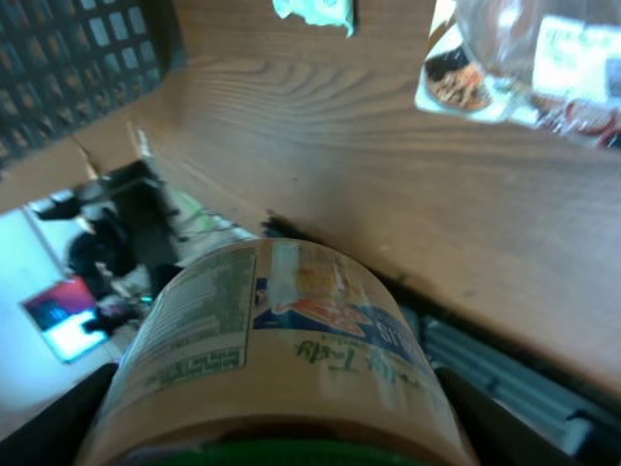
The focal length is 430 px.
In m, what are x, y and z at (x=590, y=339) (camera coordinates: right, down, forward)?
(0.189, 0.072, 0.296)

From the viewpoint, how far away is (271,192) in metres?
0.53

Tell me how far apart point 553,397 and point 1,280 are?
14.683 ft

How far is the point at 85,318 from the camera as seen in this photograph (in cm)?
397.7

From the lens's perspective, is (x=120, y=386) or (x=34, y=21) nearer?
(x=120, y=386)

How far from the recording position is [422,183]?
0.34 meters

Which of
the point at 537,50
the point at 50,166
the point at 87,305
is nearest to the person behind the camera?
the point at 537,50

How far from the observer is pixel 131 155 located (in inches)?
33.16

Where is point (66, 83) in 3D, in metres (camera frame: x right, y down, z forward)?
(-0.256, -0.157, 0.430)

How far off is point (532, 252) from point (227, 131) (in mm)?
382

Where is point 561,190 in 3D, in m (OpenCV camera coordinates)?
(0.149, -0.025, 0.260)

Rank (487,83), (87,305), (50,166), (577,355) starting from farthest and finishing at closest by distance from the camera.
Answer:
(87,305)
(50,166)
(577,355)
(487,83)

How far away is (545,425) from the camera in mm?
346

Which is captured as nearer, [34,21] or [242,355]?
[242,355]

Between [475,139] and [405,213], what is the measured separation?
10.0cm

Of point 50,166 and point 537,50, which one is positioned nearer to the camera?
point 537,50

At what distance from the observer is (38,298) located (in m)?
3.80

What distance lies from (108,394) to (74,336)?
4606mm

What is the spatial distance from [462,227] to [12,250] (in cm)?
436.0

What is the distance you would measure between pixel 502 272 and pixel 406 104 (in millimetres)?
143

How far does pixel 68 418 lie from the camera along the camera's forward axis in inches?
2.47

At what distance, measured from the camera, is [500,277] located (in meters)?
0.33

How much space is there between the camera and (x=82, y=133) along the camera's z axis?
2.503 feet
